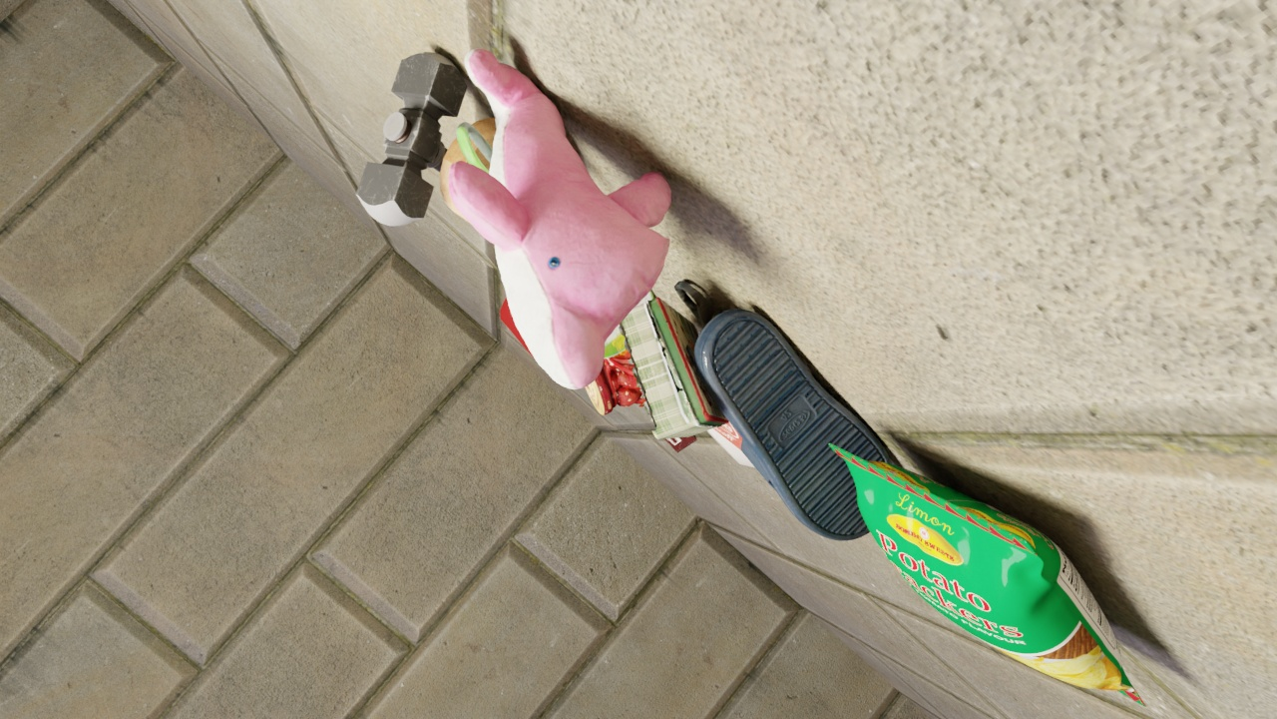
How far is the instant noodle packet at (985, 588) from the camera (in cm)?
73.7
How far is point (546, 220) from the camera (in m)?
0.576
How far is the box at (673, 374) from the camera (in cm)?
83.7
